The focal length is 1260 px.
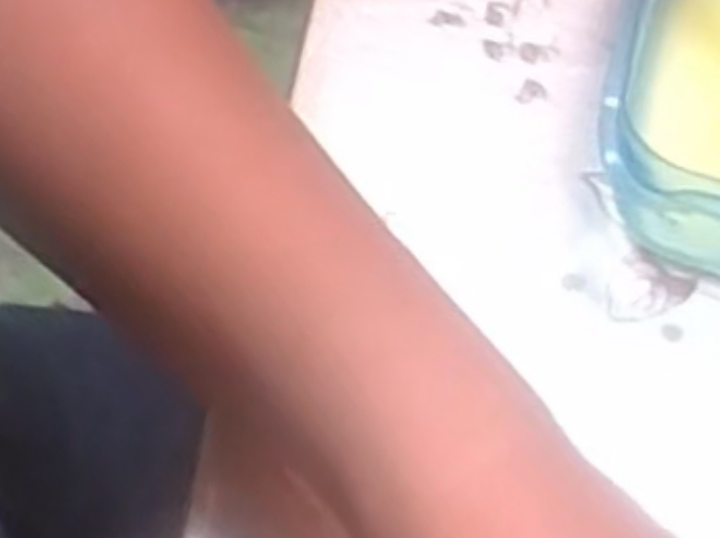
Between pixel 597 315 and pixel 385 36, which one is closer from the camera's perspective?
pixel 597 315

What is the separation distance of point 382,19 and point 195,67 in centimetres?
12.2

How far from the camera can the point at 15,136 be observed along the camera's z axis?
286 millimetres

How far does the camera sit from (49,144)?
0.279 metres

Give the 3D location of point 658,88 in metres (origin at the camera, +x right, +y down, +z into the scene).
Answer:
(0.086, -0.052, 0.367)

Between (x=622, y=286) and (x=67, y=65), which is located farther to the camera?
(x=622, y=286)

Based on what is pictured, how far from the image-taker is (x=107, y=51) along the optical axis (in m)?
0.279

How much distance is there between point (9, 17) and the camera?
281mm

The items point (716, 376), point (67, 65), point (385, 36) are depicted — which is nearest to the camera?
point (67, 65)

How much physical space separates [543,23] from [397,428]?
20.3cm

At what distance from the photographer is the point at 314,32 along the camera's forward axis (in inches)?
15.25

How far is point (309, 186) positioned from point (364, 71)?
0.404ft

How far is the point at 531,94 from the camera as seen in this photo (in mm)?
376

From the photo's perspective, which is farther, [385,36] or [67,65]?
[385,36]

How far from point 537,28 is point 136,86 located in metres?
0.160

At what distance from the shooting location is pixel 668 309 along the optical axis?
0.335 metres

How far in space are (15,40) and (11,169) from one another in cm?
3.2

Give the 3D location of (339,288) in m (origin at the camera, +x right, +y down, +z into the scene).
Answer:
(-0.004, 0.004, 0.241)

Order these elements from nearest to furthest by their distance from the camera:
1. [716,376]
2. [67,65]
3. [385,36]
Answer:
[67,65] → [716,376] → [385,36]

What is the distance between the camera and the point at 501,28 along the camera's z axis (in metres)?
0.389

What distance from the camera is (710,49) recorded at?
1.219ft

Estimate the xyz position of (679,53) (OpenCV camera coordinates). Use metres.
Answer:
(0.093, -0.063, 0.372)

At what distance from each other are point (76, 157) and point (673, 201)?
0.141 meters
